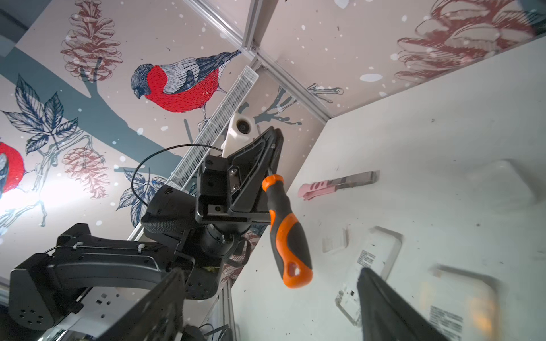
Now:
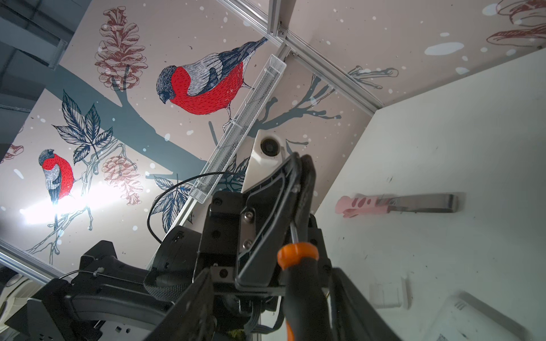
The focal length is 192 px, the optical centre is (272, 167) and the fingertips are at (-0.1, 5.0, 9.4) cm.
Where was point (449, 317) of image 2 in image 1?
[367, 239]
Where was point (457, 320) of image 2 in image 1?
[371, 239]
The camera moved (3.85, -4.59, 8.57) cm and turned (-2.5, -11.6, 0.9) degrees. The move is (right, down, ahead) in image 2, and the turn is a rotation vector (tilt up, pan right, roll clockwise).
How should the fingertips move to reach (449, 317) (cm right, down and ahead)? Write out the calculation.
In image 1: (367, 239)
Lens distortion: small
With the camera's turn undone = (367, 239) rotated by (2.5, 11.6, -0.9) degrees = (421, 237)
Parallax in y = 237 - 317 = -80 px
Pixels from centre = 237 - 167 = 70 px
Depth = (focal length * move down - pixels from centre * move ahead) / parallax = (192 * (-4.59) - 70 * 8.57) / (-80) = (-881.28 - 599.9) / (-80) = -1481.18 / (-80) = 18.5 cm
Right of the camera ≈ 17.1 cm
Down from the camera ≈ 13.6 cm
From the fingertips = (right, down, depth) - fingertips = (17.1, 13.6, 18.5) - (-0.1, 5.0, 9.4) = (17.2, 8.6, 9.1) cm
If I closed now, would that point be between the fingertips? no
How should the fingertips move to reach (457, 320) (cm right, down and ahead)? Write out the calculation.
In image 1: (371, 239)
Lens distortion: small
With the camera's turn undone = (371, 239) rotated by (2.5, 11.6, -0.9) degrees = (426, 237)
Parallax in y = 237 - 320 = -83 px
Pixels from centre = 237 - 167 = 70 px
Depth = (focal length * move down - pixels from centre * move ahead) / parallax = (192 * (-4.59) - 70 * 8.57) / (-83) = (-881.28 - 599.9) / (-83) = -1481.18 / (-83) = 17.8 cm
Right of the camera ≈ 17.3 cm
Down from the camera ≈ 13.4 cm
From the fingertips = (right, down, depth) - fingertips = (17.3, 13.4, 17.8) - (-0.1, 5.0, 9.4) = (17.4, 8.4, 8.4) cm
If I closed now, would that point be between the fingertips? no
